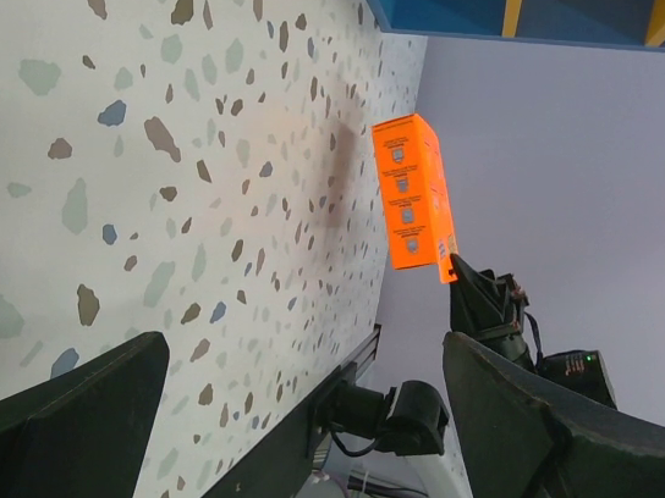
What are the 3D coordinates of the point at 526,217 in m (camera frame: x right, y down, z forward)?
(0.335, -0.054, 0.825)

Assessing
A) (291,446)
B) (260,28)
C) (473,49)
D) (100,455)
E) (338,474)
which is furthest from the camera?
(473,49)

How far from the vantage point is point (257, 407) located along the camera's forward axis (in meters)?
0.40

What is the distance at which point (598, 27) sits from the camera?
0.47 meters

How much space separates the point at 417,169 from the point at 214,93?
8.78 inches

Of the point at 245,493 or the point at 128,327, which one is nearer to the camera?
the point at 128,327

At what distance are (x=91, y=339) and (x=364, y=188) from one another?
452 mm

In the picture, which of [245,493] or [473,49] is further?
[473,49]

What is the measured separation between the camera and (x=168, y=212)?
0.23 m

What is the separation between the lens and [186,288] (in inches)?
10.33

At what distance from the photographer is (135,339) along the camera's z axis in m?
0.13

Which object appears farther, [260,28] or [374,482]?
[374,482]

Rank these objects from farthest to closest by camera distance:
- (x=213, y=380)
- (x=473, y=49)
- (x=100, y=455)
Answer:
1. (x=473, y=49)
2. (x=213, y=380)
3. (x=100, y=455)

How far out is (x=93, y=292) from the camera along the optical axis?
19.6 cm

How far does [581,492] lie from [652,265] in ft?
2.80

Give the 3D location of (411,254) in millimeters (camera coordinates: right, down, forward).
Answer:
(70, 5, 427)

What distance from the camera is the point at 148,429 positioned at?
13.0 centimetres

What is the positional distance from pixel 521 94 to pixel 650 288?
0.39 metres

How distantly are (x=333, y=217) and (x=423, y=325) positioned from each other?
45.7cm

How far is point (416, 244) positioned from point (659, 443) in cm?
36.5

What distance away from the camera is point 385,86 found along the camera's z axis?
61.3 cm

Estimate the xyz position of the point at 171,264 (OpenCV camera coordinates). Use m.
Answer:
(-0.083, 0.008, 0.245)

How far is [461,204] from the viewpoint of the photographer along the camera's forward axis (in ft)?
2.81
